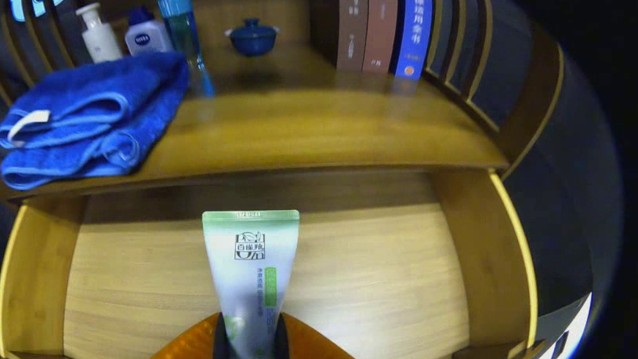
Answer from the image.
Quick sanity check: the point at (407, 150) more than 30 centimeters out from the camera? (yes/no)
no
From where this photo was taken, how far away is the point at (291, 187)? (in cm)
approx. 29.2 centimeters
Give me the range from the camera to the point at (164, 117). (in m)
approx. 0.188 meters
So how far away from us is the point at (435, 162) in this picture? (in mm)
approx. 201 millimeters
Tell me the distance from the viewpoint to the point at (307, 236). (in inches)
approx. 10.0 inches
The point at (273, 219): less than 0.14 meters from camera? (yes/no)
yes
